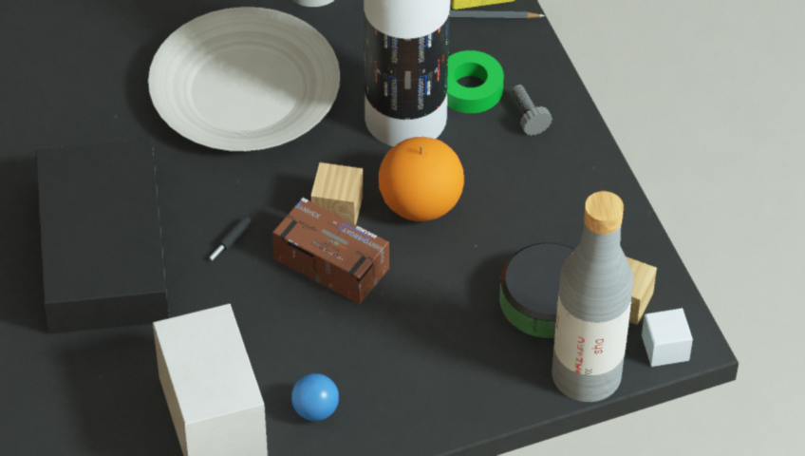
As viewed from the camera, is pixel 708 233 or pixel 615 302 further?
pixel 708 233

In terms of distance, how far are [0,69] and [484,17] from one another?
46.3 centimetres

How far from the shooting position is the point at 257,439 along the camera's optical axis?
2.165 m

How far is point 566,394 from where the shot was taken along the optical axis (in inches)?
87.87

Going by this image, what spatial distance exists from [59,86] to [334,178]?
300 mm

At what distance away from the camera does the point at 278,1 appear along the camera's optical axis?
2.515m

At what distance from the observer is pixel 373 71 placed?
7.676 feet

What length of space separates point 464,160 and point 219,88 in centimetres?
24.3

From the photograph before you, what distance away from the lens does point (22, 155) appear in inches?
94.28

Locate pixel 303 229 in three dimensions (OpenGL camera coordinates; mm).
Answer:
(-87, -1, -2292)

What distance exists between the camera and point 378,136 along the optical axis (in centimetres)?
240.4

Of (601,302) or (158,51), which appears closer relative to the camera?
(601,302)

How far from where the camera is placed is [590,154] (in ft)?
7.869

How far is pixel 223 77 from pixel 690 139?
1.309 meters

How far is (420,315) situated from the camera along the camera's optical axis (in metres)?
2.284

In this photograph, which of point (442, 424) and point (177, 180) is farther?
point (177, 180)

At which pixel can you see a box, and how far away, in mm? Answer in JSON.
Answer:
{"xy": [210, 385], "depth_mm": 2139}

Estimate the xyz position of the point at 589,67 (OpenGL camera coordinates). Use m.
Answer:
(0.267, 0.228, -3.709)

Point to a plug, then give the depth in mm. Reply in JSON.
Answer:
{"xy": [232, 236], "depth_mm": 2326}
